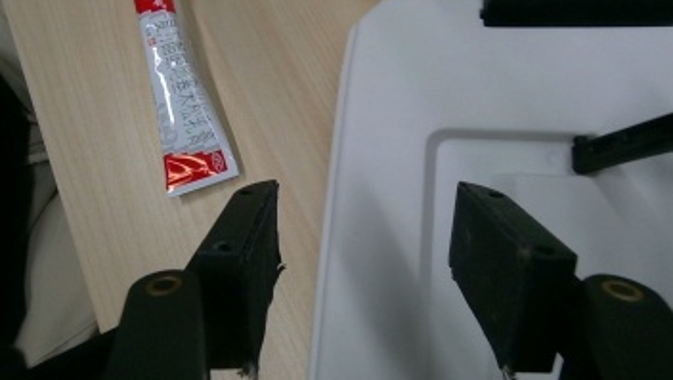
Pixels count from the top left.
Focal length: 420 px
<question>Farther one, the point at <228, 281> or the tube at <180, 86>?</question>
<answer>The tube at <180, 86>.</answer>
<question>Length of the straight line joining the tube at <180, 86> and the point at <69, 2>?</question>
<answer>10.8 centimeters.</answer>
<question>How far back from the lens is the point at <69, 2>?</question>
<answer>23.2 centimeters.</answer>
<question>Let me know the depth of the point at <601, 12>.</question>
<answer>15.6 centimeters.</answer>
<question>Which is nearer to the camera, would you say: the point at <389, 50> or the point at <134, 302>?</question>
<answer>The point at <134, 302>.</answer>
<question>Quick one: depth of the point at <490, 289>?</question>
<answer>8.3 centimeters.</answer>
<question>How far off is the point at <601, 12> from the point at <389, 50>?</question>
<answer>8.0 centimeters.</answer>
